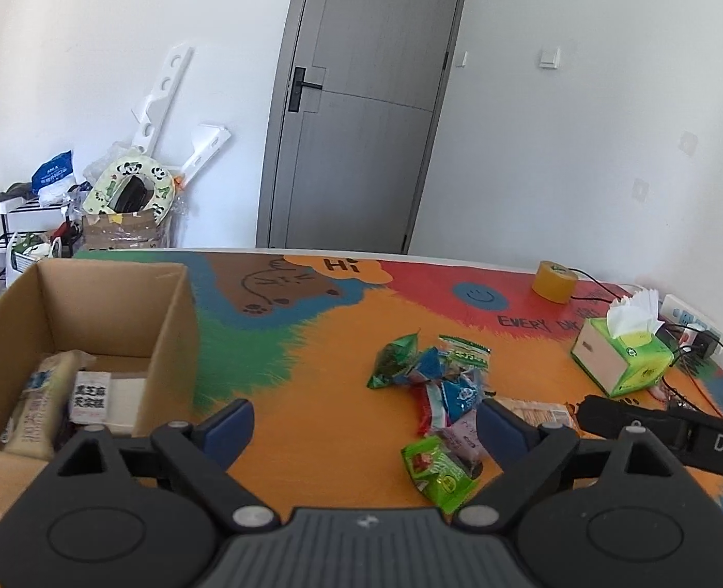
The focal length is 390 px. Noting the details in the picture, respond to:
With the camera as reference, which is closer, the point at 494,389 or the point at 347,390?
the point at 347,390

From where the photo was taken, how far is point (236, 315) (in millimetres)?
429

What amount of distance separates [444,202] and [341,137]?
62.5 cm

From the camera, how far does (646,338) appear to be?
0.41 metres

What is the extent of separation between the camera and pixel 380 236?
7.294ft

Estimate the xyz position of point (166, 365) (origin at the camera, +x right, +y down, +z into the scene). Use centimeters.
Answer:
(-11.8, 4.2, 20.8)

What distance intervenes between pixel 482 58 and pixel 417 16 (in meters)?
0.47

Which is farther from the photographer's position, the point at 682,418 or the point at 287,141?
the point at 287,141

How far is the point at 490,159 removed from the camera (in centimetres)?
149.7

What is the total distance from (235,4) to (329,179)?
3.547 ft

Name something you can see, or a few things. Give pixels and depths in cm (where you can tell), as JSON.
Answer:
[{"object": "cardboard box", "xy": [164, 298]}, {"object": "grey door", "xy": [350, 122], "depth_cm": 185.8}, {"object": "green tissue box", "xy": [624, 360], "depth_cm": 38.1}, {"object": "bright green packet", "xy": [438, 476], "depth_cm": 24.7}, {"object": "tape roll", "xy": [554, 282], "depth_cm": 62.8}]

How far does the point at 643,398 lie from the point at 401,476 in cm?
38.3

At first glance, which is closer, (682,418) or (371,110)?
(682,418)

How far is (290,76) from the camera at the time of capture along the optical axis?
1662 millimetres

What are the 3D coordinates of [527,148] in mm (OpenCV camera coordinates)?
(610, -543, 1261)

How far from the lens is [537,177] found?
1.23 m

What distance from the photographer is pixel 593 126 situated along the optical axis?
0.95 metres

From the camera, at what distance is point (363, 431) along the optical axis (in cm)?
31.0
